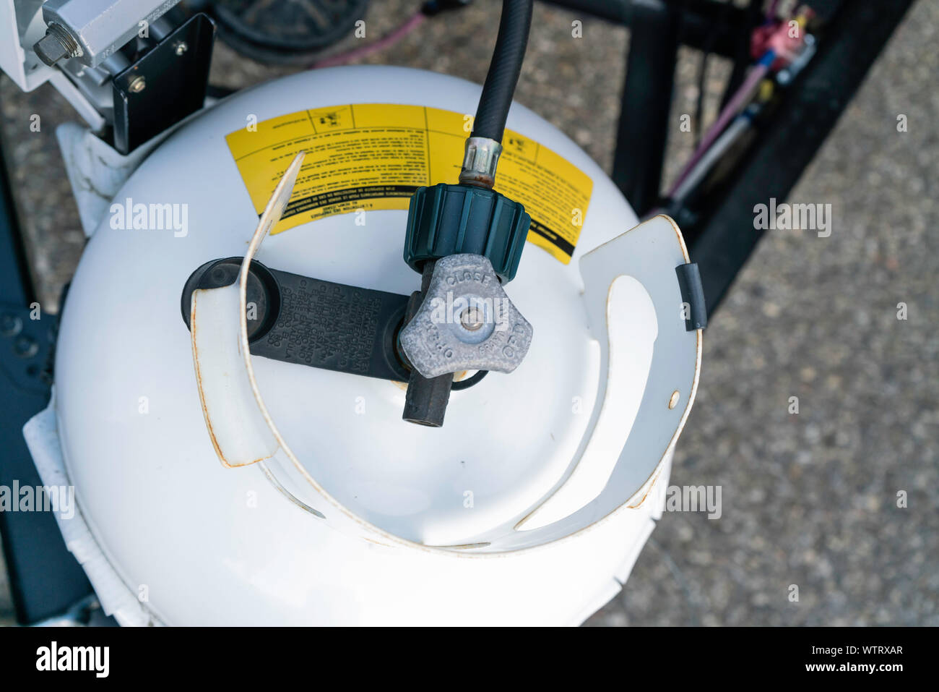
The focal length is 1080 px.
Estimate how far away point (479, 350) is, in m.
0.449
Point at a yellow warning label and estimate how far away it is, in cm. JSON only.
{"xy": [403, 165], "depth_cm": 55.4}
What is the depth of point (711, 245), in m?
0.719
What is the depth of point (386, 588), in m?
0.523
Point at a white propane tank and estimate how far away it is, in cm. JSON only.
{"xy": [350, 447], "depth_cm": 50.0}
